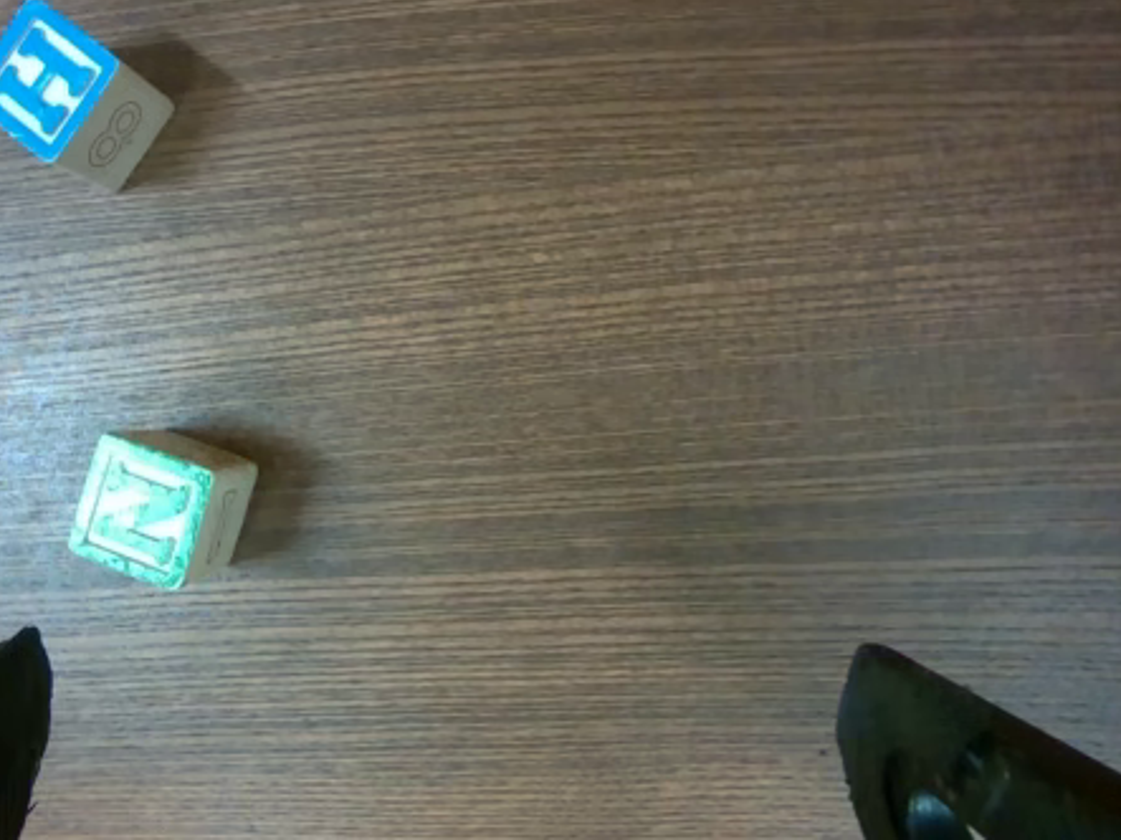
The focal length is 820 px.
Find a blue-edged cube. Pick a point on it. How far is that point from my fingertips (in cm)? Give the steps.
Where the fingertips would meet: pixel (443, 683), depth ≈ 9.5 cm
Blue-edged cube: pixel (56, 89), depth ≈ 19.2 cm
Ahead = object depth - fingertip depth = 19.2 - 9.5 = 9.7 cm
Right of the fingertips ≈ -9.1 cm
Down from the fingertips ≈ -10.4 cm
Distance = √(ahead² + right² + down²) = √(9.7² + (-9.1)² + (-10.4)²) = 16.9 cm
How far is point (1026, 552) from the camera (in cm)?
19.2
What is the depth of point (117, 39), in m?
0.223
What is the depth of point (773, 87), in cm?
20.1
